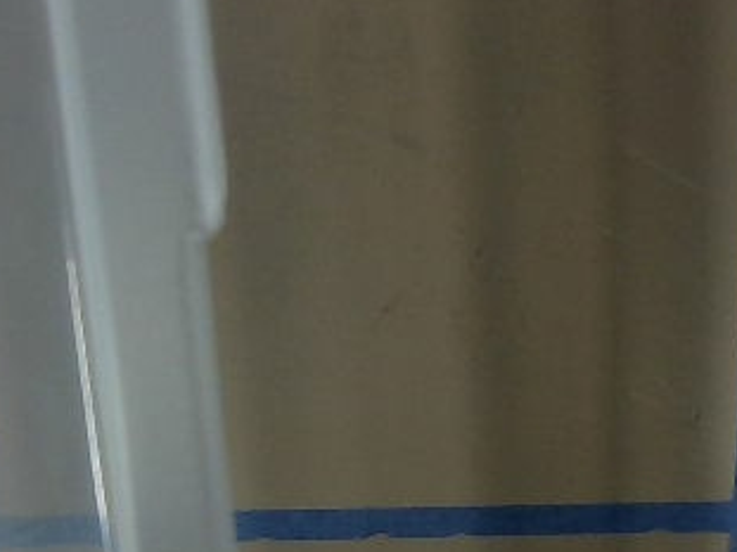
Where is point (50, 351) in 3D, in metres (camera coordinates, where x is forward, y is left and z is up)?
(0.317, 0.091, -0.022)

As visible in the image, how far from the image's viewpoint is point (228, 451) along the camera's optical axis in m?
0.324

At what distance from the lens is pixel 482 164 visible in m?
0.317

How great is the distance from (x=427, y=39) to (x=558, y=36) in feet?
0.122

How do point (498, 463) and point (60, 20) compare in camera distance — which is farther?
point (498, 463)

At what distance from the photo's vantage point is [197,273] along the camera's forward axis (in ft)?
1.039

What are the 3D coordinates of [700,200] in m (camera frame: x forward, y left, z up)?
(0.321, -0.098, 0.022)

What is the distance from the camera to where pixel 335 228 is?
0.317 meters

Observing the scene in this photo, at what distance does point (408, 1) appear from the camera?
0.310m

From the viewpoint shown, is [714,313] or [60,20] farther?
[714,313]

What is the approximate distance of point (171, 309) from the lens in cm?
31.7

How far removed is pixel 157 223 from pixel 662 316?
0.493 ft

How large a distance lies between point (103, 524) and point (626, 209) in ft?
0.593

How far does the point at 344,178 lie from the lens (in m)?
0.316

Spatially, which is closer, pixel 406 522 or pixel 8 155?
pixel 8 155

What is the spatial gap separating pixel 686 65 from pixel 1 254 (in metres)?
0.202

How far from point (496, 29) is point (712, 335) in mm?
111

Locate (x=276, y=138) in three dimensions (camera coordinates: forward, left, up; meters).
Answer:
(0.313, 0.026, 0.039)

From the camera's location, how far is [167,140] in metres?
0.311

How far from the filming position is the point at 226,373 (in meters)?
0.321

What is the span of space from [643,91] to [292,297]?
0.117 m
